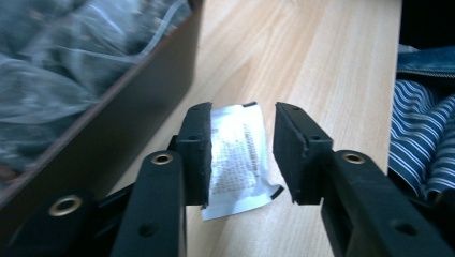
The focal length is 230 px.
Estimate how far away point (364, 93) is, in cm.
19.5
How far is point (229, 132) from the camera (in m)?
0.15
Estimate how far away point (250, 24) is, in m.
0.20
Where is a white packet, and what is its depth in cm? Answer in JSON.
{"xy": [241, 191], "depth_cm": 13.3}
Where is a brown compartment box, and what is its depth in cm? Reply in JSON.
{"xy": [84, 163], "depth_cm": 8.4}
